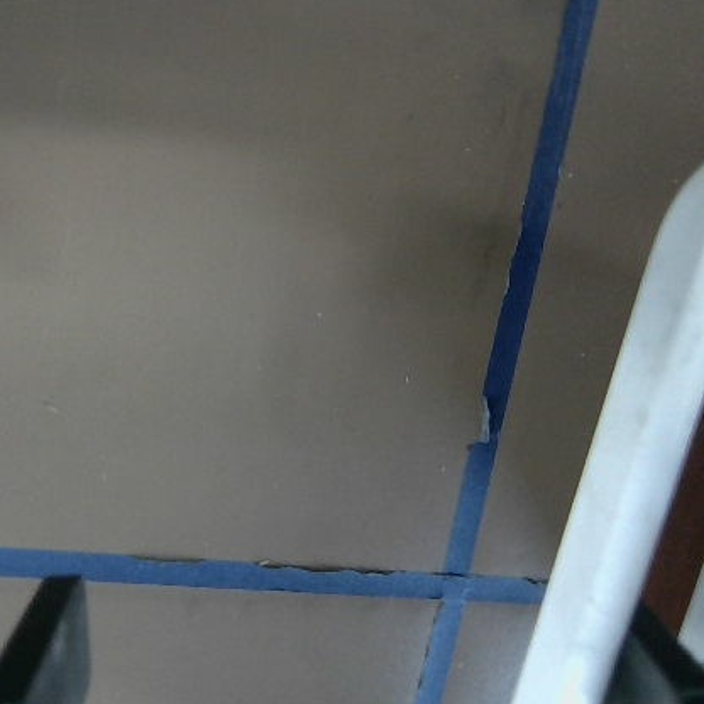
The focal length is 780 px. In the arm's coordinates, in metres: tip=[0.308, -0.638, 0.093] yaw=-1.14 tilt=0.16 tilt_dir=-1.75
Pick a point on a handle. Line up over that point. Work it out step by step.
Handle: at (664, 403)
Spot straight below the gripper: (260, 432)
Offset right in the picture ~ 0.061 m
Offset up in the picture ~ 0.041 m
Picture right, in the arm's axes = (cos(yaw), sin(yaw)) = (cos(-1.14), sin(-1.14)) = (0.418, -0.909)
Picture up, in the arm's axes = (-sin(yaw), cos(yaw)) = (0.909, 0.418)
Move = offset right * picture right + offset up * picture up = 0.061 * (0.418, -0.909) + 0.041 * (0.909, 0.418) = (0.063, -0.038) m
Goal = tip + move = (0.308, -0.638) + (0.063, -0.038) = (0.371, -0.676) m
Distance to move = sqrt(0.063**2 + (-0.038)**2) = 0.074 m
Lined up before the move (within 0.02 m)? 0.074 >= 0.02, so no
